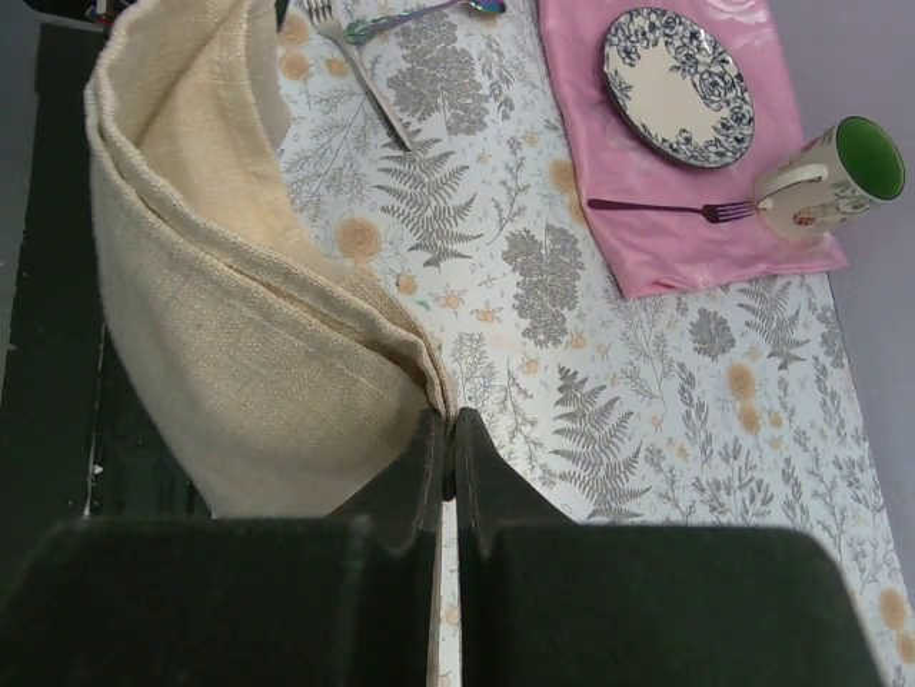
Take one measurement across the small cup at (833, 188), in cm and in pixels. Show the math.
Physical size: about 9.3 cm
Edges: (805, 147), (852, 217)
Size in the image = sqrt((852 - 805)^2 + (217 - 147)^2) = 84 px
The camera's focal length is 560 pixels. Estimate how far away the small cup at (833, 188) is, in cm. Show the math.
Distance = focal length * physical size / size in the image = 560 * 9.3 / 84 = 62.0 cm
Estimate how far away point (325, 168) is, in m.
0.494
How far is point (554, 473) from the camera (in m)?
0.497
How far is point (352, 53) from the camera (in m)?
0.530
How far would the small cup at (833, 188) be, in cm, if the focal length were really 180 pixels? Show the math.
Distance = focal length * physical size / size in the image = 180 * 9.3 / 84 = 19.9 cm
